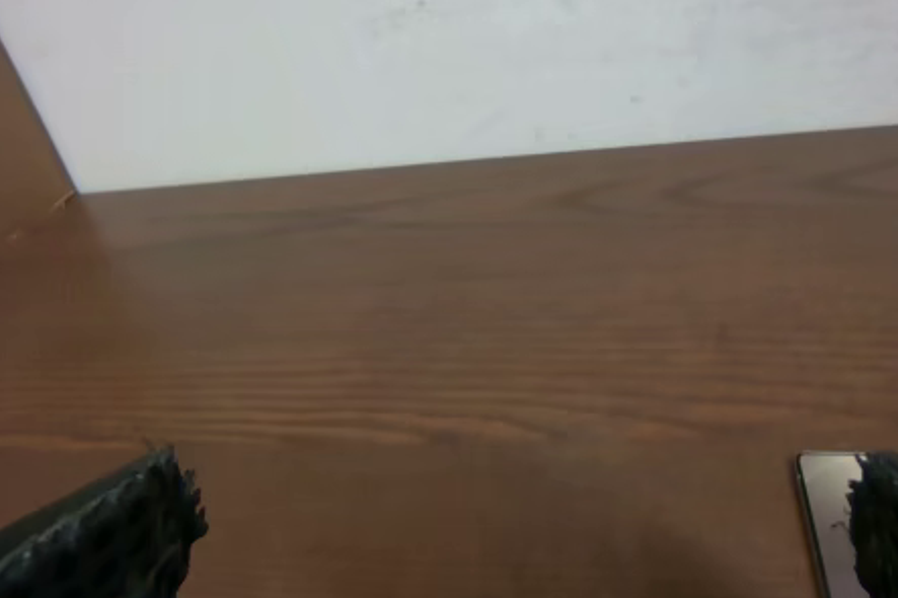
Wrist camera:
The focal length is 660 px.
In the gripper's forward direction, the gap from the tips to the phone at [824, 469] measures 140 mm.
Measured against the claw, the phone at [824, 469] lies right.
